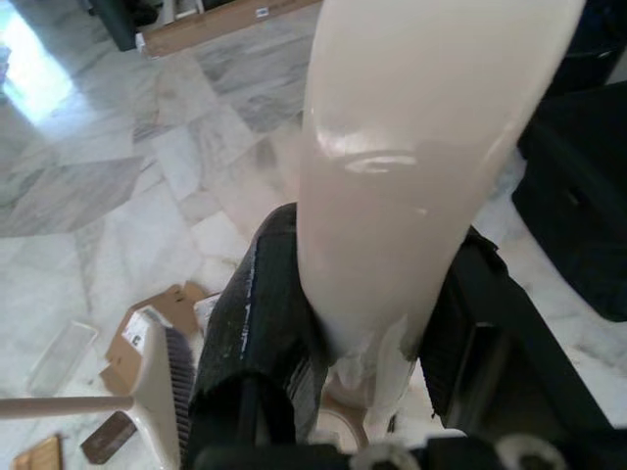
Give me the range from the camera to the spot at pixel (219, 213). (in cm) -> From where the picture was taken, the spot at pixel (219, 213) is about 107.5 cm away.
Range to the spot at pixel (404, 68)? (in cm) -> The spot at pixel (404, 68) appears at a camera distance of 7.6 cm.
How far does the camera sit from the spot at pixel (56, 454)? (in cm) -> The spot at pixel (56, 454) appears at a camera distance of 78.6 cm.
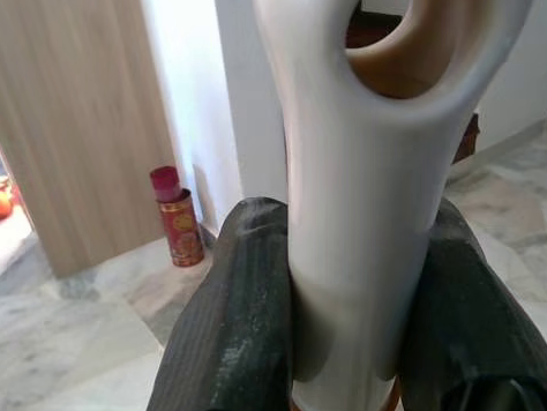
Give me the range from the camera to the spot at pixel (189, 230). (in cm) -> From where the picture was taken, the spot at pixel (189, 230) is about 142.1 cm away.
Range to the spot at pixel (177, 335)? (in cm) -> The spot at pixel (177, 335) appears at a camera distance of 6.5 cm.
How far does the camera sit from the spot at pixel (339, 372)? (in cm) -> The spot at pixel (339, 372) appears at a camera distance of 7.6 cm.
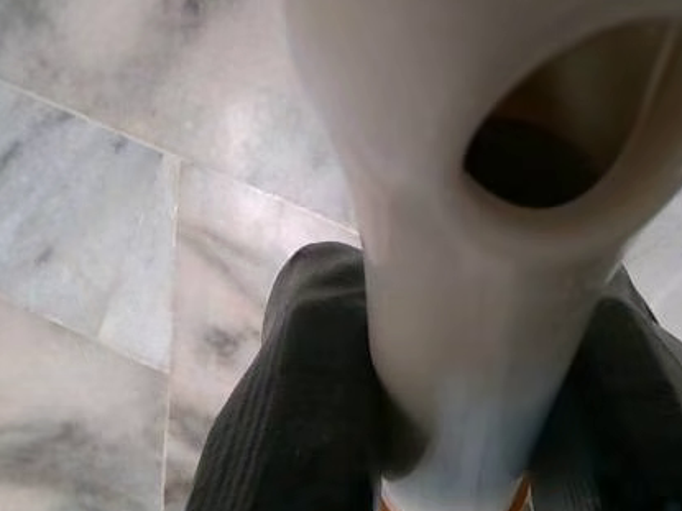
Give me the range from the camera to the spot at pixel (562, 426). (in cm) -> From where the picture was taken, the spot at pixel (562, 426) is about 6.7 cm away.
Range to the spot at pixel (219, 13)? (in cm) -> The spot at pixel (219, 13) appears at a camera distance of 64.1 cm.
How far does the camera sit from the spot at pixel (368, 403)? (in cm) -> The spot at pixel (368, 403) appears at a camera distance of 6.4 cm.
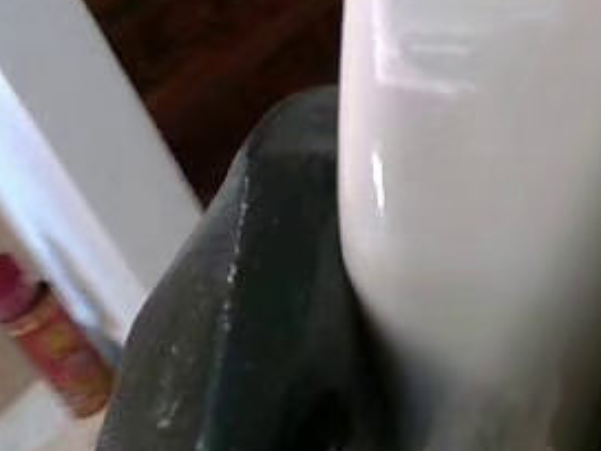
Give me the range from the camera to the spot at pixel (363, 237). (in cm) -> From where the picture was taken, the spot at pixel (363, 237) is about 6.2 cm away.
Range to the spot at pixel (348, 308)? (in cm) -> The spot at pixel (348, 308) appears at a camera distance of 6.2 cm.
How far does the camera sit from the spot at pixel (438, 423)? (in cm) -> The spot at pixel (438, 423) appears at a camera distance of 6.7 cm.
